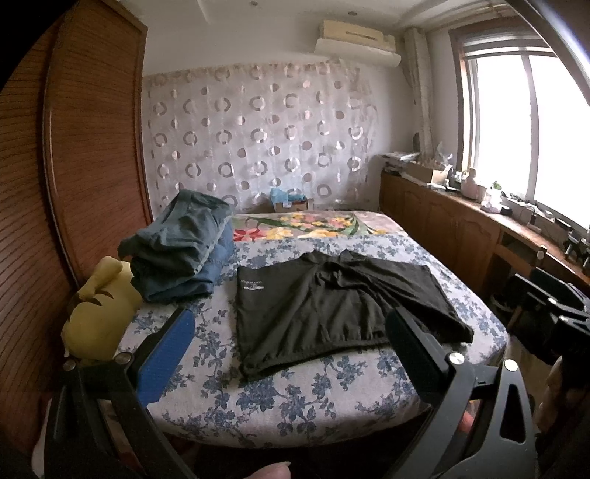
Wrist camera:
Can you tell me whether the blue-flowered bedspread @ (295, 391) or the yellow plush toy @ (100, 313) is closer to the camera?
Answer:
The blue-flowered bedspread
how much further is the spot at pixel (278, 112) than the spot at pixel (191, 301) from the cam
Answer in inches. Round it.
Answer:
About 56 in
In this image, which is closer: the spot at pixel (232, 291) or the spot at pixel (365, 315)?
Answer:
The spot at pixel (365, 315)
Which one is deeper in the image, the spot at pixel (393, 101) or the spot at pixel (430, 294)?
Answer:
The spot at pixel (393, 101)
